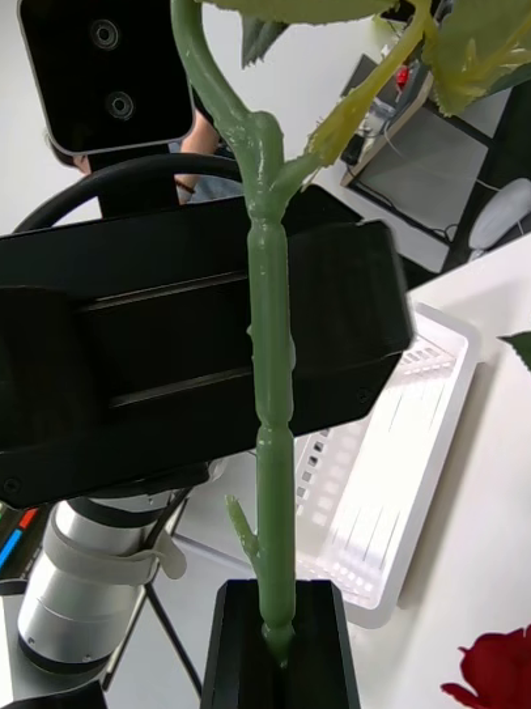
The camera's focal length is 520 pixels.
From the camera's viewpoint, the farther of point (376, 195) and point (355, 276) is point (376, 195).
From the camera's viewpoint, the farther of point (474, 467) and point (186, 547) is point (186, 547).
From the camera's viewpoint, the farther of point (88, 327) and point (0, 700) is point (0, 700).
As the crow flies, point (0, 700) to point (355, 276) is 337 millimeters.
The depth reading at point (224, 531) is 2331 millimeters.
